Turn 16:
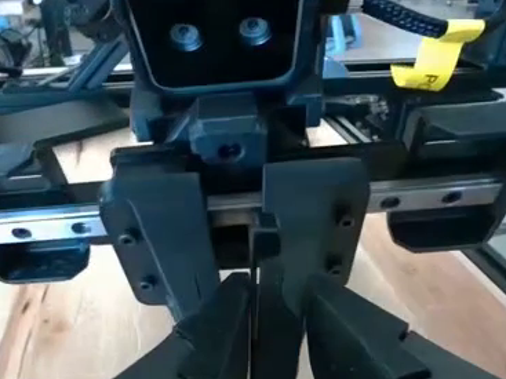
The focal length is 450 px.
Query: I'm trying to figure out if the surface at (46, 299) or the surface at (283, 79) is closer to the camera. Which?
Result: The surface at (283, 79) is in front.
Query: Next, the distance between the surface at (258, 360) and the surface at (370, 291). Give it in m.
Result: Somewhere around 0.133 m.
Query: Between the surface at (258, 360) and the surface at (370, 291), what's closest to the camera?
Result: The surface at (258, 360) is in front.
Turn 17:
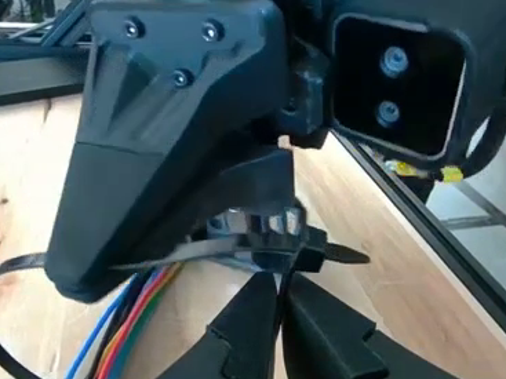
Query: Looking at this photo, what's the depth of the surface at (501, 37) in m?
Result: 0.135 m from the camera.
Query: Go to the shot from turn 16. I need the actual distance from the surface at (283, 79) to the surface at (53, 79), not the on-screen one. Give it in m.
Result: Straight line: 0.377 m.
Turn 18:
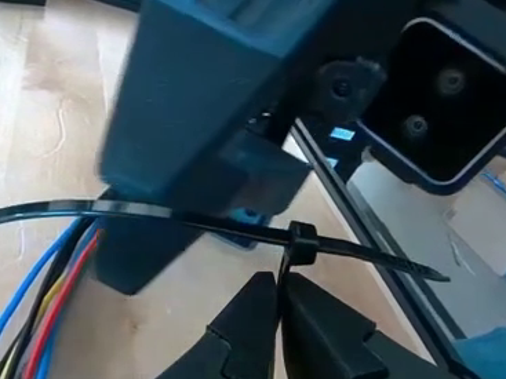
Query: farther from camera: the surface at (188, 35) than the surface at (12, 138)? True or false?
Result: False
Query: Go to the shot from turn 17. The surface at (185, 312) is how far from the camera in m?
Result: Close to 0.185 m.
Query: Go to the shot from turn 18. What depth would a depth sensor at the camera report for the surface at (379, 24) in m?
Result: Looks like 0.103 m.
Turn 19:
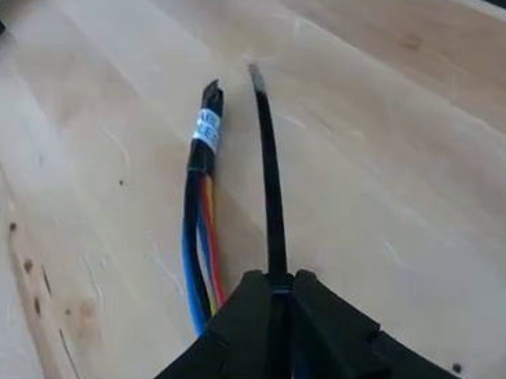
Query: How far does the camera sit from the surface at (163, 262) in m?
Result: Depth: 0.170 m.
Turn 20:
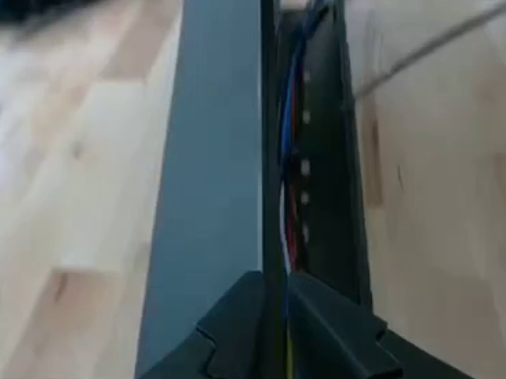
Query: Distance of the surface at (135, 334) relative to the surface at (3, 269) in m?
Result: They're about 0.092 m apart.
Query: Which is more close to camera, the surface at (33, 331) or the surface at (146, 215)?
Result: The closer one is the surface at (33, 331).
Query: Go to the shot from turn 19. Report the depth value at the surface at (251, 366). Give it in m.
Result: Close to 0.060 m.
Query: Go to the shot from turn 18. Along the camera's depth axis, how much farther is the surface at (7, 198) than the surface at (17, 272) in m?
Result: Roughly 0.025 m.
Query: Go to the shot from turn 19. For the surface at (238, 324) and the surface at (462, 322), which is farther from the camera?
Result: The surface at (462, 322), it's more distant.
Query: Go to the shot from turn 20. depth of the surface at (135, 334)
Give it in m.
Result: Approximately 0.204 m.
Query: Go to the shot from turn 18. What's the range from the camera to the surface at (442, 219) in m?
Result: 2.693 m from the camera.
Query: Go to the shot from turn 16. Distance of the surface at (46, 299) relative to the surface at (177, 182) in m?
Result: 0.130 m
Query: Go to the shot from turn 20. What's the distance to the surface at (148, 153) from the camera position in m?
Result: Estimated at 0.296 m.
